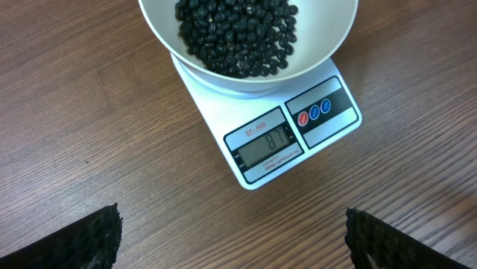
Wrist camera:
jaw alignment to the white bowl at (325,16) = 3.1 inches right / 2.9 inches up
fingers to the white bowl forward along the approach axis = 6.8 inches
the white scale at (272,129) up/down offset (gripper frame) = 1.3 inches down
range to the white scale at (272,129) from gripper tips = 6.3 inches
